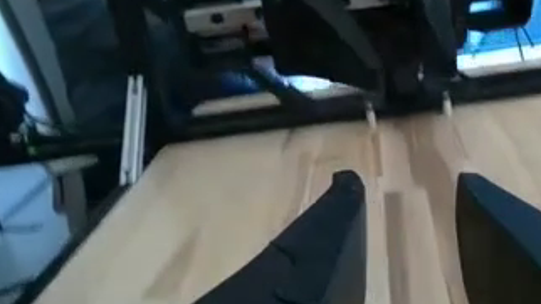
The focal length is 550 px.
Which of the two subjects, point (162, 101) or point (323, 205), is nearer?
point (323, 205)

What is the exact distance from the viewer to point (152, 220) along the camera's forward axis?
24.77 inches

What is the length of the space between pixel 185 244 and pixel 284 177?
0.146 meters

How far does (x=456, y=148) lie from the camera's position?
0.618 metres

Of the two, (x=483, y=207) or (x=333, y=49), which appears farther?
(x=333, y=49)

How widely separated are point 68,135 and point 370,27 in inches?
28.11

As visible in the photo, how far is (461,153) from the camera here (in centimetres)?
60.6

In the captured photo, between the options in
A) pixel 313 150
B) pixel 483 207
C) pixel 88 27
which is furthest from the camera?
pixel 88 27

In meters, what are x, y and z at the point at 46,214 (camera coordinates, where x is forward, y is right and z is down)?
(2.892, -1.064, 0.290)

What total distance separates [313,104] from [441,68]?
0.593m

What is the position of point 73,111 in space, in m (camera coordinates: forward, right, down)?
(1.623, -0.538, -0.118)

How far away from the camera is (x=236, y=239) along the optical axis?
21.70 inches

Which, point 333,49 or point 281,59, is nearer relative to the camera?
point 333,49

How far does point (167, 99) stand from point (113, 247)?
288mm

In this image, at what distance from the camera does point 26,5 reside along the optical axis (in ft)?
5.295

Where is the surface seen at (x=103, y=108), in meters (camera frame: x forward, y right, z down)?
(1.456, -0.412, -0.114)

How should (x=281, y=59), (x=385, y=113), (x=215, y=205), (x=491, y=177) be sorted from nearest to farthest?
(x=281, y=59)
(x=491, y=177)
(x=215, y=205)
(x=385, y=113)

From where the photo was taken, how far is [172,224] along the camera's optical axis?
0.611 m

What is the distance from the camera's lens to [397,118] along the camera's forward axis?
74.4 cm

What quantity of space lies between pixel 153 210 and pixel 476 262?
0.587 meters

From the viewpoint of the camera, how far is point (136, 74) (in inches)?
31.29

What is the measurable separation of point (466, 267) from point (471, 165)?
1.698 feet

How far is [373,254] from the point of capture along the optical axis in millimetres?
475
